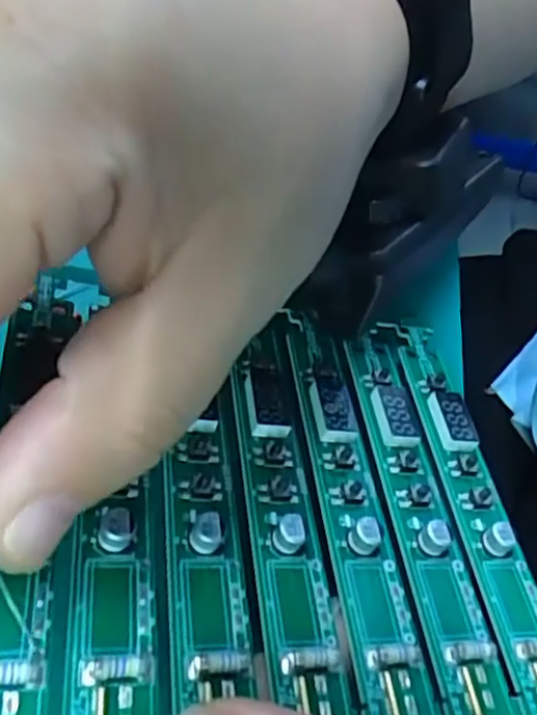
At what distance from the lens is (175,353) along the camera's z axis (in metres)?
0.105

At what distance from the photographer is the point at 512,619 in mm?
144

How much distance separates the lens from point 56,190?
86mm

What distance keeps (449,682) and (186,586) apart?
53 mm

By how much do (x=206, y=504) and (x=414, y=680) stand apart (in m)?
0.051

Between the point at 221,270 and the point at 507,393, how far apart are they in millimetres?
273

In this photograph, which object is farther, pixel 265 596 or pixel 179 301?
pixel 265 596

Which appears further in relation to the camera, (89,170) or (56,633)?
(56,633)

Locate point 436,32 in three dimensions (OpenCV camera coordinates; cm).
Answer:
(3.6, -7.0, 14.5)

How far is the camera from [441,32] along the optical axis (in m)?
0.146

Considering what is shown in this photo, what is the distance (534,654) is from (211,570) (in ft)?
0.221

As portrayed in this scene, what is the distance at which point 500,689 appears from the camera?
0.435 ft

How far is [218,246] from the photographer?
10.5 centimetres

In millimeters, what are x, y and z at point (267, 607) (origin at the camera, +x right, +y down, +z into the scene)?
(0, 46, 130)

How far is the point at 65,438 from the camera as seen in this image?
0.328 ft

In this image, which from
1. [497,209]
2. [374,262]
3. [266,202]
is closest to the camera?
[266,202]

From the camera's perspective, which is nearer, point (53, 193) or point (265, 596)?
point (53, 193)

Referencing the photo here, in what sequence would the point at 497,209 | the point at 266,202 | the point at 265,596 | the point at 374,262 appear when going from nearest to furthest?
the point at 266,202
the point at 265,596
the point at 374,262
the point at 497,209

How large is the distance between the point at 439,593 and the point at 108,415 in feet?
0.271

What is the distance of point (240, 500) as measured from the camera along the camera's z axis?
0.472 ft

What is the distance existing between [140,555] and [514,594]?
0.081 m

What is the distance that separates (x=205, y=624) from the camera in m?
0.124

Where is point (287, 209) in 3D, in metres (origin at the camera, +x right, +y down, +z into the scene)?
(0.003, -0.024, 0.109)
